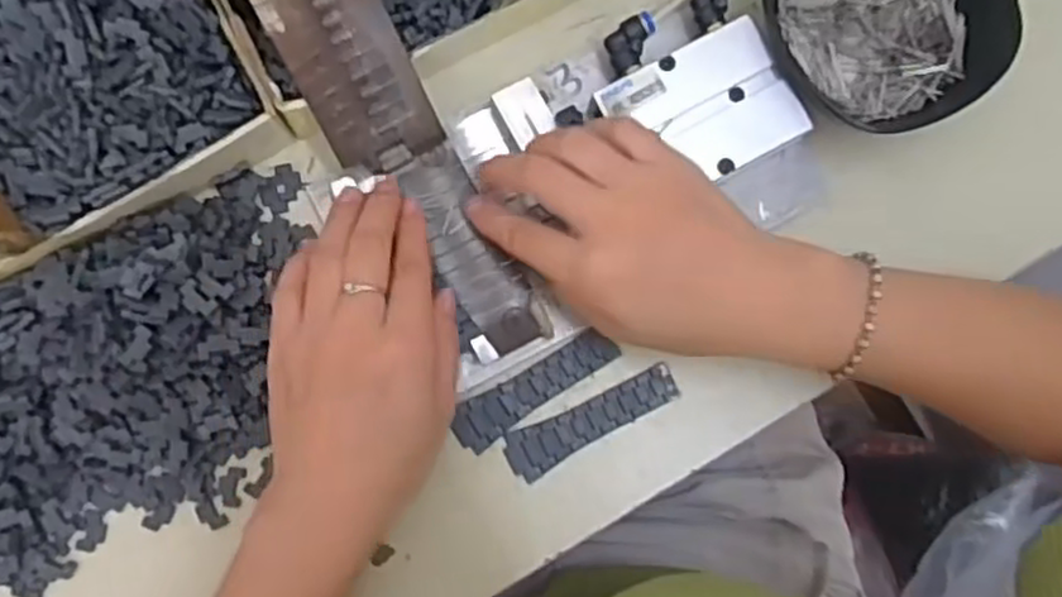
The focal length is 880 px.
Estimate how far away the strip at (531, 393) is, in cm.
42.0
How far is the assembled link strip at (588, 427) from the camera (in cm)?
41.8
